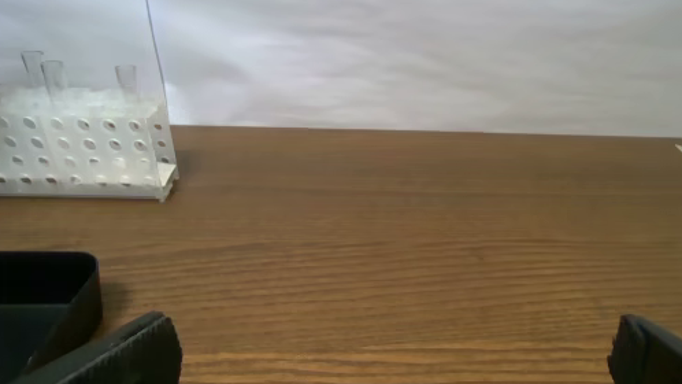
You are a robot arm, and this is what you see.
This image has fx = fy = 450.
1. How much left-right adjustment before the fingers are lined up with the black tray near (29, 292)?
left: 0.27 m
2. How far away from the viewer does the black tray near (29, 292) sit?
approximately 0.31 m
